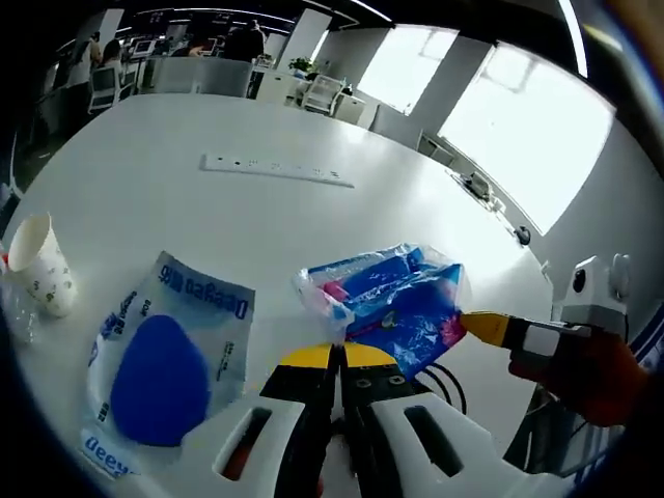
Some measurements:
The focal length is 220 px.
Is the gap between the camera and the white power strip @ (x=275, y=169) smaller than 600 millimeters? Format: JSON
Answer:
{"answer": true}
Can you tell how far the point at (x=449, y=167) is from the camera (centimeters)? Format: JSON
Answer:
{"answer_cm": 225.5}
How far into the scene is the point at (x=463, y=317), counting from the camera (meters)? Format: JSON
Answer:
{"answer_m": 0.157}
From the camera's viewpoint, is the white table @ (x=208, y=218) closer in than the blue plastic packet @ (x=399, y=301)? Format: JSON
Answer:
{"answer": false}
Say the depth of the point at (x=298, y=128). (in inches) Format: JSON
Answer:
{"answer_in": 22.4}
